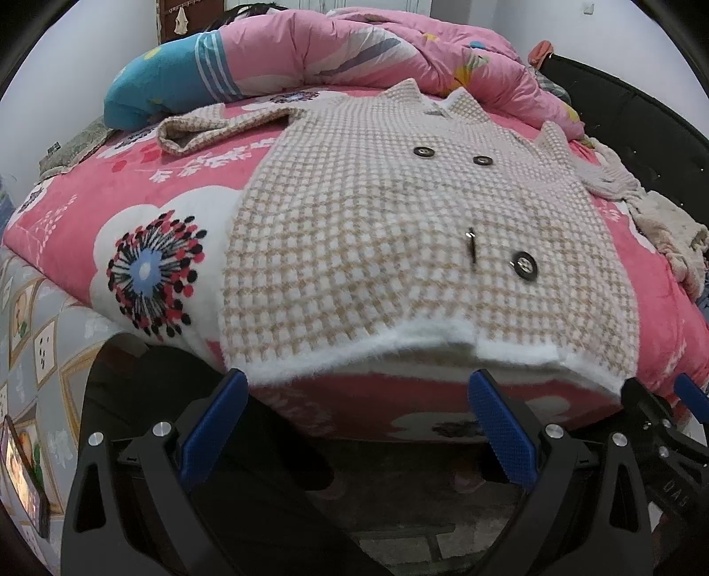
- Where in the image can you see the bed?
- (x=146, y=213)
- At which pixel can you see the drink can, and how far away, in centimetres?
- The camera can't see the drink can from here.
